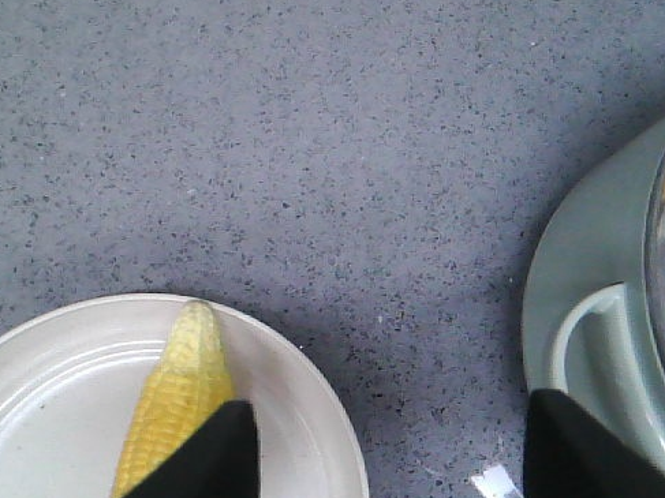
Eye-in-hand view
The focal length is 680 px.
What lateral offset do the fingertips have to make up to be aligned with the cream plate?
Left 5.9 inches
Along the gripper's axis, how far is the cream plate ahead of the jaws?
6.8 inches
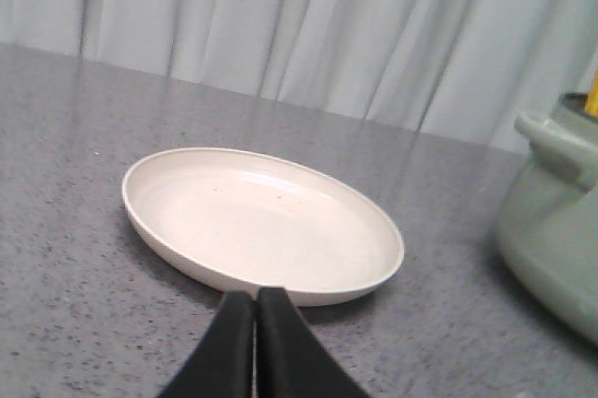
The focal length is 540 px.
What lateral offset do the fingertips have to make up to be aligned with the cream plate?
Left 0.3 inches
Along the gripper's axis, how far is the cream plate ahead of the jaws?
10.3 inches
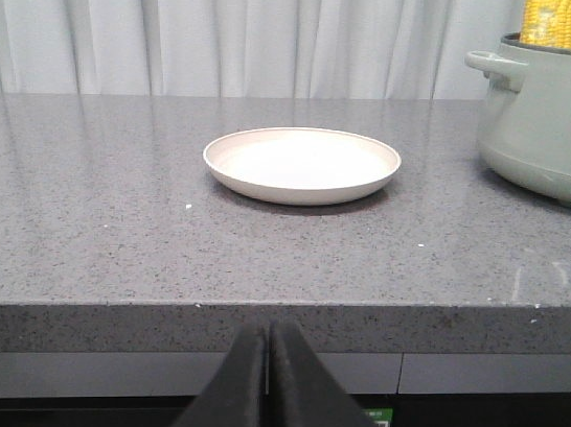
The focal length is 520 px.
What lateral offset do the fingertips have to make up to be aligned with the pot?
Right 9.6 inches
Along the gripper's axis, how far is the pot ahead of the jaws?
13.4 inches
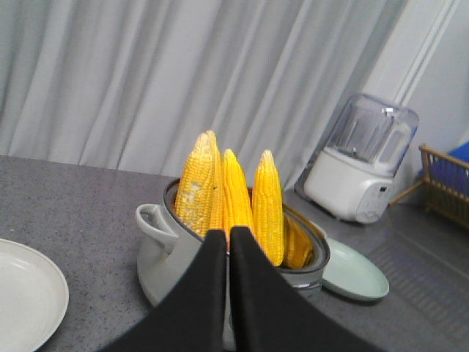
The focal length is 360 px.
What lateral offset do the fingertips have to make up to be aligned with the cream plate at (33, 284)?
Left 8.5 inches
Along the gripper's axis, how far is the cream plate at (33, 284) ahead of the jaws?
9.4 inches
